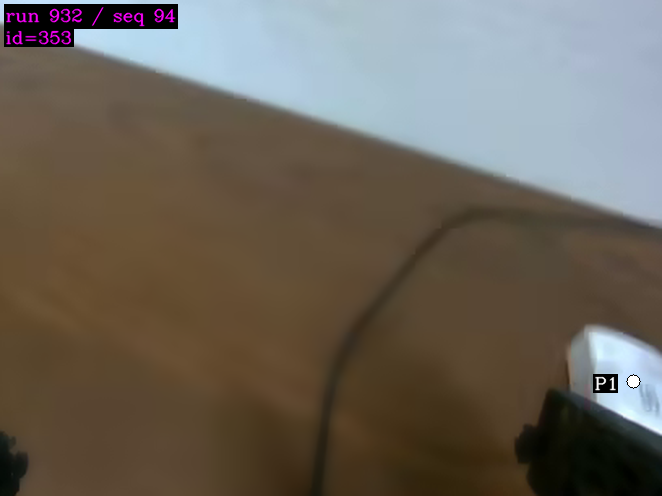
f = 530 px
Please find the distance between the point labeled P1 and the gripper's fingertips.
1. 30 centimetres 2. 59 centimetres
1
